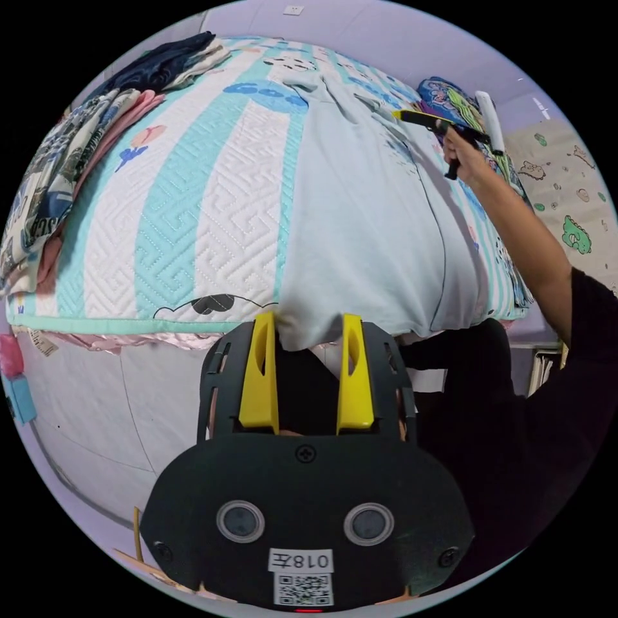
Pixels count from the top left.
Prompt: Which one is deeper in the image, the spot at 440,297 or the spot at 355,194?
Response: The spot at 440,297

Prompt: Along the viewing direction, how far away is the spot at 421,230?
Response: 20.5 cm

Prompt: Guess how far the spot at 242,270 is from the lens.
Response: 14.0 cm

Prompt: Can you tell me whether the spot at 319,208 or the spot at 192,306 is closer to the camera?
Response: The spot at 192,306

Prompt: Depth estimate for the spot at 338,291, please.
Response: 17.6 cm

